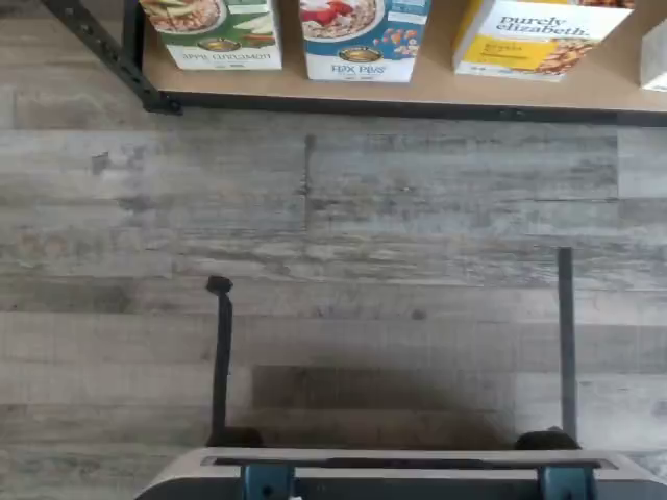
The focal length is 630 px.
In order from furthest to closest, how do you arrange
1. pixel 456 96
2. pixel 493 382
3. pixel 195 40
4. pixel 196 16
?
pixel 493 382 > pixel 456 96 > pixel 195 40 > pixel 196 16

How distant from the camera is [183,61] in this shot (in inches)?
29.49

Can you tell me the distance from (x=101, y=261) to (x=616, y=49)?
0.72m

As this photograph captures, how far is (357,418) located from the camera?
844mm

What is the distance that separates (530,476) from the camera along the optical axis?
0.53 metres

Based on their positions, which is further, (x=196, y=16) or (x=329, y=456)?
(x=196, y=16)

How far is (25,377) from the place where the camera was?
0.85 m

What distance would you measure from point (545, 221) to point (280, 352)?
39.9cm

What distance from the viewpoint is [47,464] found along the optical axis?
0.84 metres

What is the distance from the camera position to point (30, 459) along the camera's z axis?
84.6 cm

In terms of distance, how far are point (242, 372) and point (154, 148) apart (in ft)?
1.07

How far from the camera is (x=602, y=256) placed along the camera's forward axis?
0.85m

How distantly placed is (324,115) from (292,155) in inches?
2.81

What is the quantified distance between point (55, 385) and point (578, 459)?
65.9cm

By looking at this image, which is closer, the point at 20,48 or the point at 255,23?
the point at 255,23

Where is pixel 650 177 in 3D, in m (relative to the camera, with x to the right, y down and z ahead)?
(0.417, -0.113, 0.855)

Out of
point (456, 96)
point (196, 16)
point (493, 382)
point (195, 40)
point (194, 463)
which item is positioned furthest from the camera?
point (493, 382)

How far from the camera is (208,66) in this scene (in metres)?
0.76

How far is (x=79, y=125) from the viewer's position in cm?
86.3

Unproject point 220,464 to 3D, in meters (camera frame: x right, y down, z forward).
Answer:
(-0.110, 0.182, 0.568)

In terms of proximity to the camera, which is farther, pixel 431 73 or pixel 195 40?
pixel 431 73

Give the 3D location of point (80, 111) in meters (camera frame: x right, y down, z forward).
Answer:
(-0.357, -0.204, 0.864)

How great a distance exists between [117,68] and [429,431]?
590 millimetres
